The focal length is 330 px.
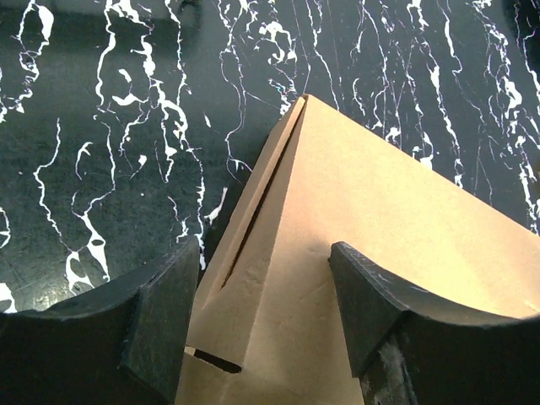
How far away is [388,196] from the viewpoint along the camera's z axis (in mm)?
200

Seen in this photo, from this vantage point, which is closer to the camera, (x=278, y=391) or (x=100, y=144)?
(x=278, y=391)

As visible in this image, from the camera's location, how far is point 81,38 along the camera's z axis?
0.793ft

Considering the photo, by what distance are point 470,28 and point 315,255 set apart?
416 millimetres

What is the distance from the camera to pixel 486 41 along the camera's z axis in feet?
1.340

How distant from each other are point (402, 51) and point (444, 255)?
0.255 meters

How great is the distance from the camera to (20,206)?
208 millimetres

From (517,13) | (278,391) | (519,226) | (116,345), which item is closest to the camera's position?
(116,345)

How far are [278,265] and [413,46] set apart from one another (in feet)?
1.107

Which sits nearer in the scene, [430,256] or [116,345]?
[116,345]

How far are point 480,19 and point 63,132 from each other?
1.598ft

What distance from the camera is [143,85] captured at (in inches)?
9.87

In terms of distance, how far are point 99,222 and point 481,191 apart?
1.207ft

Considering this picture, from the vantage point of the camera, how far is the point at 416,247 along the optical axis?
0.614 feet

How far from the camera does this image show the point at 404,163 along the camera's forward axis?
0.229m

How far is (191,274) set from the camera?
13.2 centimetres

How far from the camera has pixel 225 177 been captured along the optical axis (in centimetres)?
25.8

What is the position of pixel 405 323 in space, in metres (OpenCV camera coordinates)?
(0.031, 0.027, 0.075)

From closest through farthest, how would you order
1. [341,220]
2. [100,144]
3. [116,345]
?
1. [116,345]
2. [341,220]
3. [100,144]

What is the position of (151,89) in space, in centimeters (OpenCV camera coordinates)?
(-9.2, -9.0, 25.2)

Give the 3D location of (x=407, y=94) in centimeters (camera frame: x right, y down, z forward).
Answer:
(14.3, -11.7, 34.3)

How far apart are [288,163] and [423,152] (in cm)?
21.3

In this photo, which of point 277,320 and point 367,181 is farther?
point 367,181
